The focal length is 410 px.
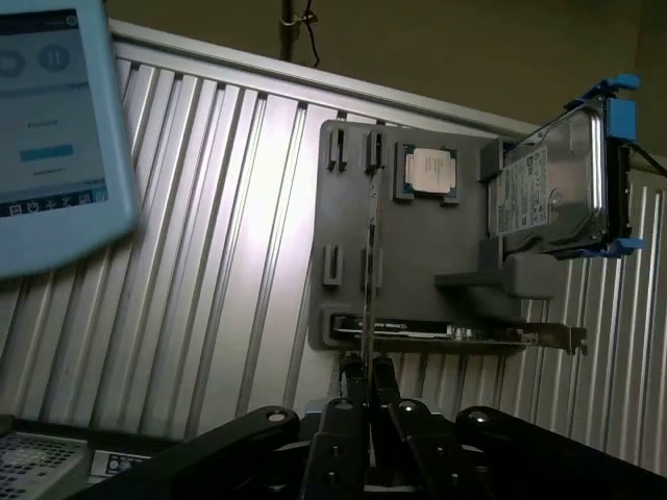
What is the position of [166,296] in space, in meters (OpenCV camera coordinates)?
(-0.147, 0.037, 0.362)

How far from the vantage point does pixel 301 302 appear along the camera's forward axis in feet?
1.24

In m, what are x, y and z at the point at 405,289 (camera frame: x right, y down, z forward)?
(0.068, 0.032, 0.383)

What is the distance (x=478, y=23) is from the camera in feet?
4.54

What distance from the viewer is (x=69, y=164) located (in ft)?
1.07

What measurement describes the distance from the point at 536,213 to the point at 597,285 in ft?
0.56

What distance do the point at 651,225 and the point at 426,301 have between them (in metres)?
0.28

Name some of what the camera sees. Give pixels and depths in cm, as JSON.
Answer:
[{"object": "silver chip", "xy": [427, 172], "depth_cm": 38.4}, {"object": "grey holder", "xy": [459, 250], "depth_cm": 39.5}, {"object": "hard drive", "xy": [546, 188], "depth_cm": 30.9}]

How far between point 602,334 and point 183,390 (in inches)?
16.32

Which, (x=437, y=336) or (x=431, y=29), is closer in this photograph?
(x=437, y=336)

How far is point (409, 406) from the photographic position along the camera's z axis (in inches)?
4.40

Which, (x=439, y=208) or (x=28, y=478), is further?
(x=439, y=208)

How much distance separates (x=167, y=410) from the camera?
352mm

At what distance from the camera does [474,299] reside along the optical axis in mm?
392

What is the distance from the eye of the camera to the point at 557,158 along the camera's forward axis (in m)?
0.30

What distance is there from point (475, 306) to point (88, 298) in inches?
13.81

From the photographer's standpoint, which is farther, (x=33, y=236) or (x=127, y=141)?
(x=127, y=141)

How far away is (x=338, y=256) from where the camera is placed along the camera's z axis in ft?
1.18
